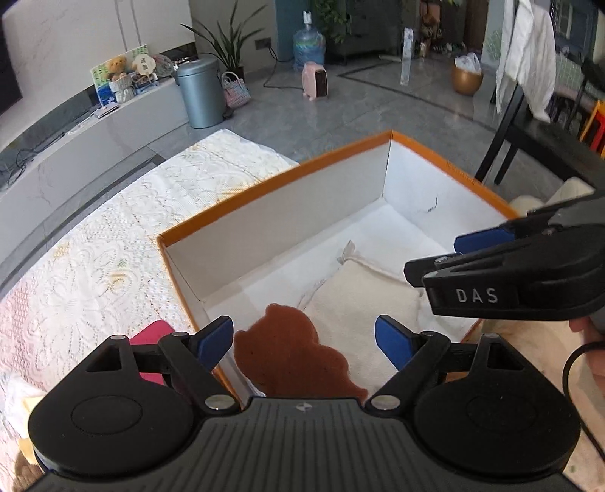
| sensor-to-pixel (216, 81) distance | 1.40 m. |
| sensor-to-black chair near (529, 140) distance | 0.58 m. |
| which nearer pixel (238, 87) vs pixel (284, 69) | Pixel (238, 87). |
| line length the black chair near (529, 140) to pixel (183, 27) | 2.10 m. |
